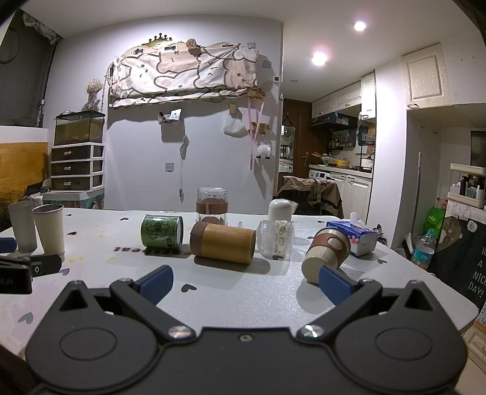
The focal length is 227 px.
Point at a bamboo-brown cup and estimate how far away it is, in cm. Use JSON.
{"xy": [223, 242], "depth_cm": 40.8}
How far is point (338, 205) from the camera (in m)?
1.393
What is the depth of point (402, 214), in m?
1.490
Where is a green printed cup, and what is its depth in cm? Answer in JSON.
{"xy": [162, 231], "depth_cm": 43.4}
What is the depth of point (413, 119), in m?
1.318
